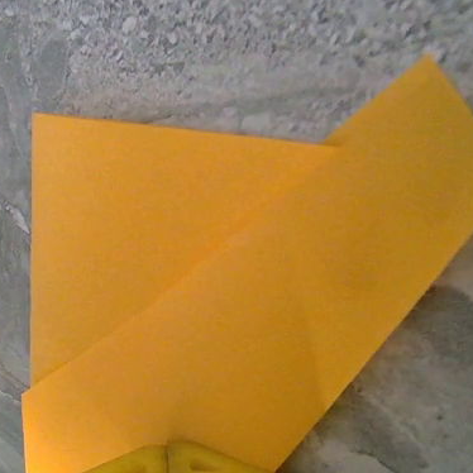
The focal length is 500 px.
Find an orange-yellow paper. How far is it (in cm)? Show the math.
Position in the image: (220, 277)
Edge pixels: (244, 137), (290, 450)
Size in the image = √((290 − 244)² + (450 − 137)²) = 316 px
True size ≈ 4.8 cm
Depth = focal length × true size ÷ size in the image = 500 × 4.8 ÷ 316 = 7.6 cm
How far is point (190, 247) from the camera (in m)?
0.081
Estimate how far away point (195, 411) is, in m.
0.085
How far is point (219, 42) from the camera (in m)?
0.073
